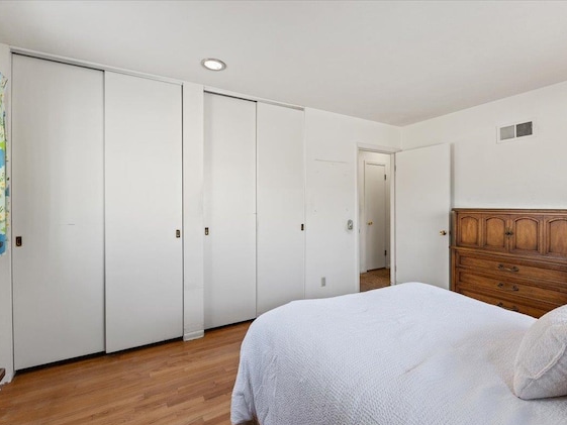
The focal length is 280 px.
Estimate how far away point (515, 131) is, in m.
2.882
